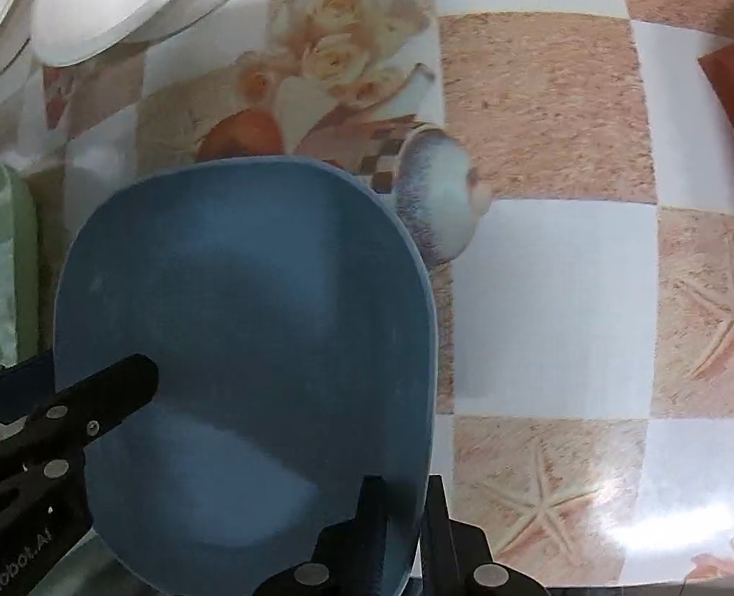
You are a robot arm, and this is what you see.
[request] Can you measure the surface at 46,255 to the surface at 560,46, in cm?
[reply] That's roughly 26.9 cm.
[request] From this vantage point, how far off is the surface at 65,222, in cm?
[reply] Roughly 20.0 cm from the viewpoint.
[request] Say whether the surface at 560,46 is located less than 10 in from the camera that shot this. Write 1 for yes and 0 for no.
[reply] 1
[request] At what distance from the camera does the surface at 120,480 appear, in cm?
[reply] 14.5 cm from the camera.
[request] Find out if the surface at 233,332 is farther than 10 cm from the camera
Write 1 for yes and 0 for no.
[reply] 1
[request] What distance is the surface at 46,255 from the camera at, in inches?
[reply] Its depth is about 8.2 in.
